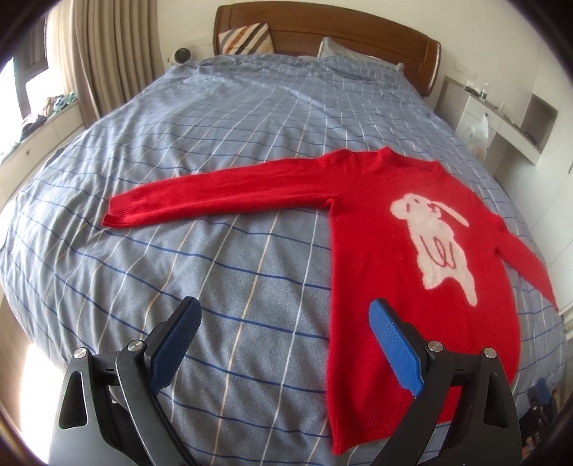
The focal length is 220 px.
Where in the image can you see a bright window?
(32, 75)

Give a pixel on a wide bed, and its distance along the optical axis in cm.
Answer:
(222,118), 45.7 cm

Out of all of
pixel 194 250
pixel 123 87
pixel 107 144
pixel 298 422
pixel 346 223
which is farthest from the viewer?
pixel 123 87

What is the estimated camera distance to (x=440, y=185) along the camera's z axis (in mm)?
365

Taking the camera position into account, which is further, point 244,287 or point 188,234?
point 188,234

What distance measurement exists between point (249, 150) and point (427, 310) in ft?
1.20

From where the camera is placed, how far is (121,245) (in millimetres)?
232

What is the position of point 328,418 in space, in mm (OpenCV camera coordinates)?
(41, 165, 150)

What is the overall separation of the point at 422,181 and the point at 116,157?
24.80 inches

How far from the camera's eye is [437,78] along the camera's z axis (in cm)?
119.1

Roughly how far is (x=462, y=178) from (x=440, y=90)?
1.73 metres

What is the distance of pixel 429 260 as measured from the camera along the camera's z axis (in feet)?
0.80

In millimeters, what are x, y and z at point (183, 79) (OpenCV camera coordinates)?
(-478, -757, 777)

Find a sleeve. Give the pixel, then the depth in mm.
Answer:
[222, 193], 293 mm

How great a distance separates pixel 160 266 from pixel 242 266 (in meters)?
0.10

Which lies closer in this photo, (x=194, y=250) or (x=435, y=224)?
(x=194, y=250)

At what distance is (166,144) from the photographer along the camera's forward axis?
37.1 centimetres

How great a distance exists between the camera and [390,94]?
865 millimetres

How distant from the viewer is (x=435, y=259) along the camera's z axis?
24.5cm

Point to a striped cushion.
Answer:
(247, 37)

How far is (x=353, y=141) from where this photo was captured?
1.430 feet
